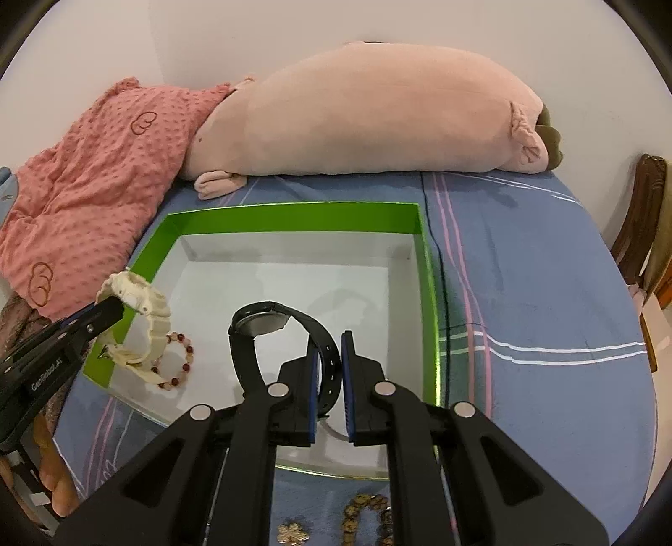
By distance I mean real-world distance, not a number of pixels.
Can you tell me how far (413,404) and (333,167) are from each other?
1.145ft

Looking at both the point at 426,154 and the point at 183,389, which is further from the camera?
the point at 426,154

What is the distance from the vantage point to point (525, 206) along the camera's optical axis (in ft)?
1.02

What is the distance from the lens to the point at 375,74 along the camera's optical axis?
27.4 centimetres

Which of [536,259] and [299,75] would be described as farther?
[299,75]

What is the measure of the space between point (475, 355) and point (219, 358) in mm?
224

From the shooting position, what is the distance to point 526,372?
17.2 centimetres

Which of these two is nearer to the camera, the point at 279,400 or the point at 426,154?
the point at 279,400

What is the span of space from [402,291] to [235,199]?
302 millimetres

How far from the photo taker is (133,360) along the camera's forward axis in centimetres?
12.5

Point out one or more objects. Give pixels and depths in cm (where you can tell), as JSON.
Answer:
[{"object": "wooden chair", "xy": [647, 219]}, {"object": "blue striped bedsheet", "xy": [525, 294], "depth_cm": 22.1}, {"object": "brown bead bracelet", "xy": [366, 517]}, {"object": "long pink plush pillow", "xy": [366, 114], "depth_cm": 29.2}, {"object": "beaded bracelet", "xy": [179, 361]}, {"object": "green box", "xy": [294, 216], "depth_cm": 24.0}]

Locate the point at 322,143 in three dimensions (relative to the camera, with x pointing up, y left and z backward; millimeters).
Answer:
(180, 12, -325)

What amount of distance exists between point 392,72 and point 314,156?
171 millimetres

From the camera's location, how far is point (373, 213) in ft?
0.74

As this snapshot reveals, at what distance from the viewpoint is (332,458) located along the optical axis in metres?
0.16

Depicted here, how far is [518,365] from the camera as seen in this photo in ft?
0.58

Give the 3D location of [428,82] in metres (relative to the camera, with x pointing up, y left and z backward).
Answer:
(0.260, -0.131, -0.261)

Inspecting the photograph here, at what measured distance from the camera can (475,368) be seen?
0.17m
